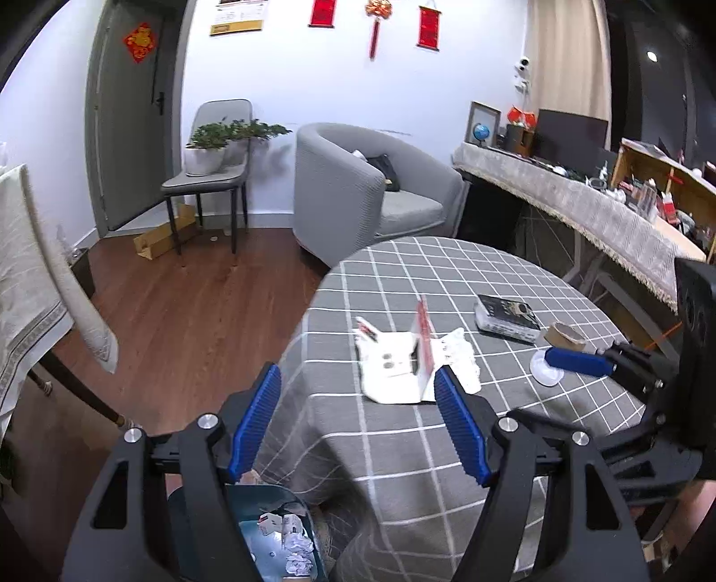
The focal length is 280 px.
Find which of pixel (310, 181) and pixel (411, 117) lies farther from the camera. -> Pixel (411, 117)
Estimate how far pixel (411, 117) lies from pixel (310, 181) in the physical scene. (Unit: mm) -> 859mm
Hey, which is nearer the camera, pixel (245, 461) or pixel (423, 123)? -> Pixel (245, 461)
